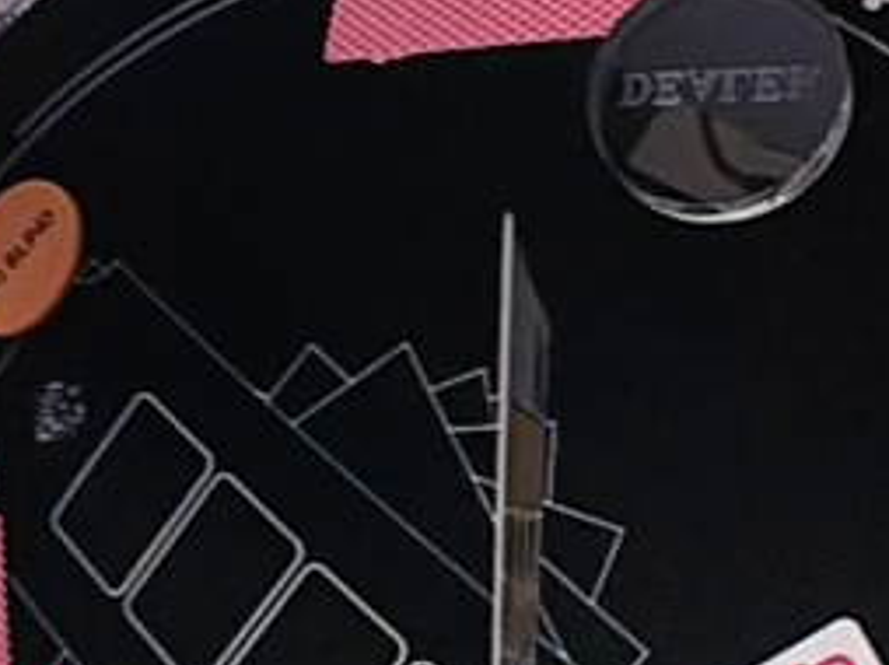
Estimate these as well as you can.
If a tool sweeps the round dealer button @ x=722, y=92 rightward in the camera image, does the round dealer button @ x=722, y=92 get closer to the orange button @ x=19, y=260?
No

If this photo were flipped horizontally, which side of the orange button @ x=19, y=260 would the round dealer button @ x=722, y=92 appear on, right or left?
Left

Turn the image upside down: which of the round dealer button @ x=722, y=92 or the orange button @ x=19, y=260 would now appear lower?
The round dealer button

